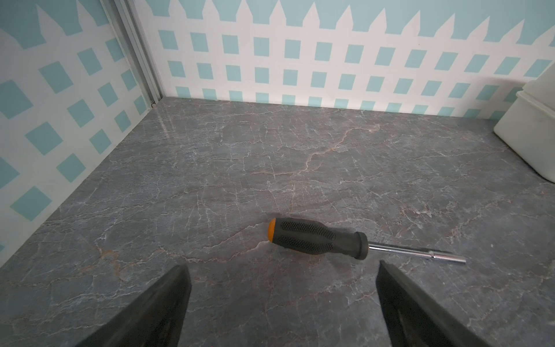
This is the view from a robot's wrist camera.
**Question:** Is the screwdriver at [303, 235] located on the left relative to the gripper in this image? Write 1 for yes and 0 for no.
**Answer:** 0

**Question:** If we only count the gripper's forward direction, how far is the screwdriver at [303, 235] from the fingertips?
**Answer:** 7.0cm

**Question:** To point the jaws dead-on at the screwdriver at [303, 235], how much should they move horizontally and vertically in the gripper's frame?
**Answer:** 2.1cm to the right; 4.2cm down

